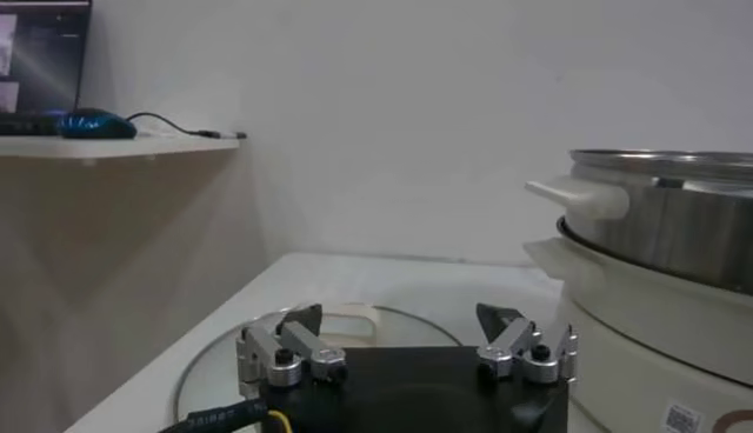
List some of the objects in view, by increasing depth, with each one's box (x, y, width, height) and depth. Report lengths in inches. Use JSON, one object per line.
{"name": "stainless steel steamer pot", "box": [526, 149, 227, 146], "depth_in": 9.1}
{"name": "white electric cooker", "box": [525, 151, 228, 282], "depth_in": 9.9}
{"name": "blue computer mouse", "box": [58, 108, 78, 31], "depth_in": 18.0}
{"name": "black laptop", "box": [0, 0, 92, 135], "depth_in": 27.8}

